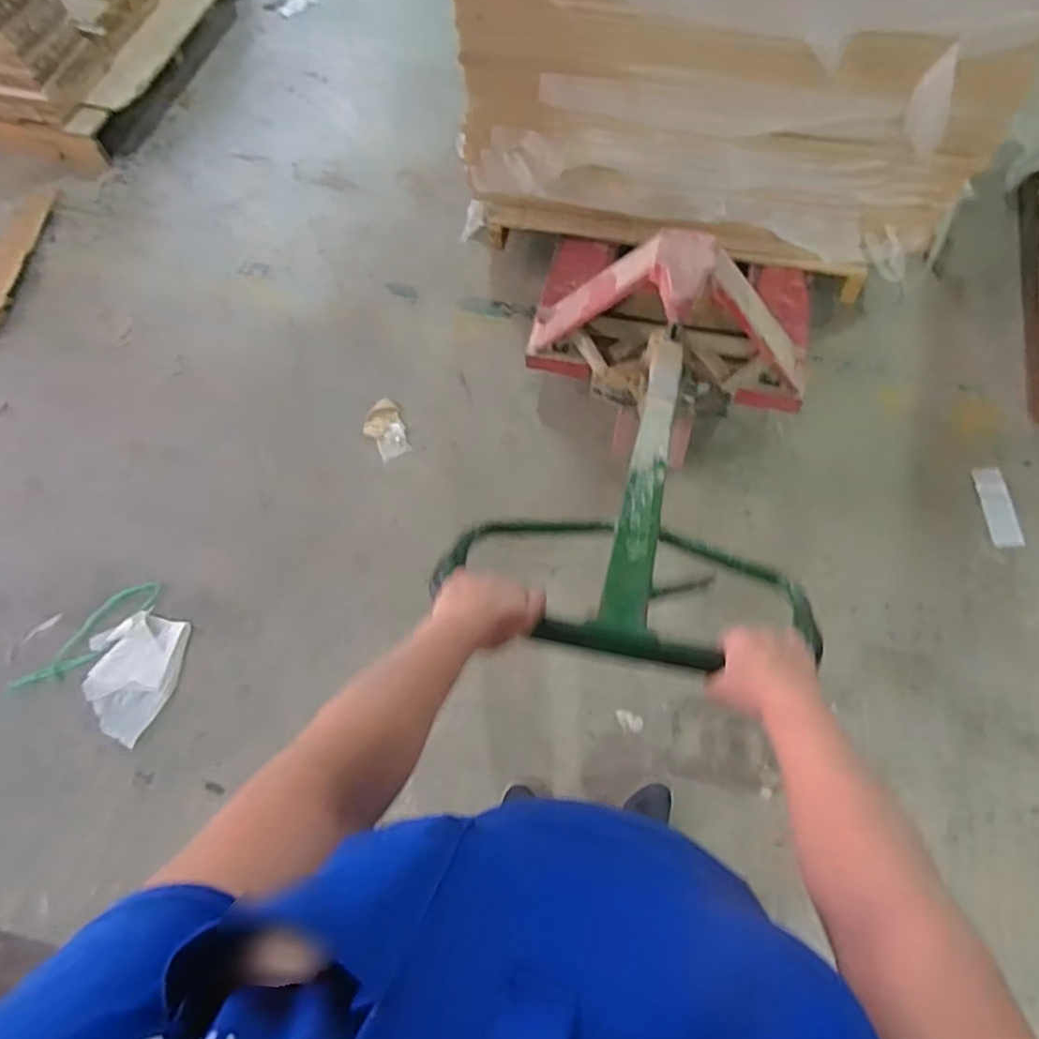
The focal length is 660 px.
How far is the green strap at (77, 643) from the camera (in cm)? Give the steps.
Edges: (36, 685), (153, 583)
Physical span: about 34.3 cm
Span in the image = sqrt((153 - 36)^2 + (685 - 583)^2) = 155 px
Distance from the camera = focal length * physical span / span in the image = 660 * 34.3 / 155 = 146.1 cm
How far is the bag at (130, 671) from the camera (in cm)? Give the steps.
Edges: (148, 611), (114, 741)
Physical span: about 28.4 cm
Span in the image = sqrt((148 - 114)^2 + (741 - 611)^2) = 134 px
Distance from the camera = focal length * physical span / span in the image = 660 * 28.4 / 134 = 139.9 cm
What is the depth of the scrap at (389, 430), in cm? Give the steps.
Edges: (374, 404), (400, 456)
Physical span: about 14.9 cm
Span in the image = sqrt((400 - 374)^2 + (456 - 404)^2) = 58 px
Distance from the camera = focal length * physical span / span in the image = 660 * 14.9 / 58 = 169.6 cm
